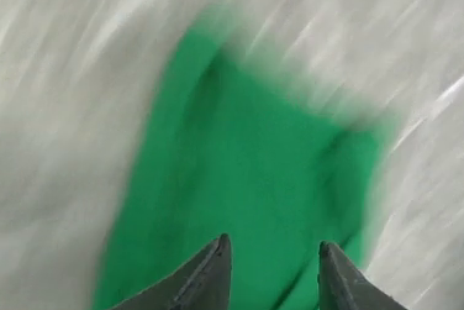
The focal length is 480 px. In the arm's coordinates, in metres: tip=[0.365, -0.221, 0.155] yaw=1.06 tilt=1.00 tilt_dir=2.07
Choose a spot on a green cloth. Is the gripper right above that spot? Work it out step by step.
Green cloth: at (236, 162)
Spot straight below the gripper: (114, 204)
Offset right in the image ≈ 0.072 m
Offset up in the image ≈ 0.022 m
Image right, in the arm's axes = (cos(yaw), sin(yaw)) = (cos(1.06), sin(1.06)) = (0.489, 0.872)
Image up, in the arm's axes = (-sin(yaw), cos(yaw)) = (-0.872, 0.489)
Move = offset right · image right + offset up · image up = 0.072 · (0.489, 0.872) + 0.022 · (-0.872, 0.489) = (0.016, 0.074) m
Goal = tip + move = (0.365, -0.221) + (0.016, 0.074) = (0.381, -0.147) m
Length of the move = √(0.016² + 0.074²) = 0.076 m
Lined up (within 0.02 m)? 0.076 ≥ 0.02, so no
